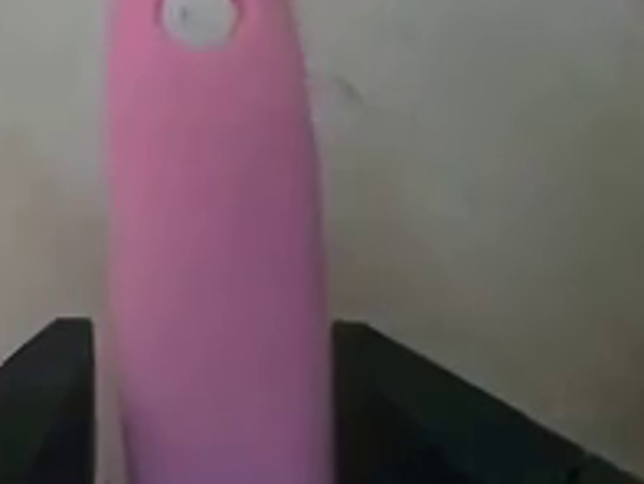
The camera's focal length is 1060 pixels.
Could you estimate how far the pink silicone utensil near x=204, y=237 is from the camera in inches? 3.6 inches
Not the pixel distance, the real one: how far is the pink silicone utensil near x=204, y=237 from the spot at pixel x=426, y=21 in inches? 1.6 inches
the spot at pixel x=429, y=11 further from lens than the spot at pixel x=73, y=439
Write 1 for yes and 0 for no. 1
Has the spot at pixel x=400, y=335 got more than 11 inches of space between it and the camera? Write 1 for yes and 0 for no. 0
How far from the camera would you say the spot at pixel x=406, y=145 is in inches? 4.6 inches
How far away does the spot at pixel x=302, y=394 sit from the point where this was shot in inches? 3.7 inches
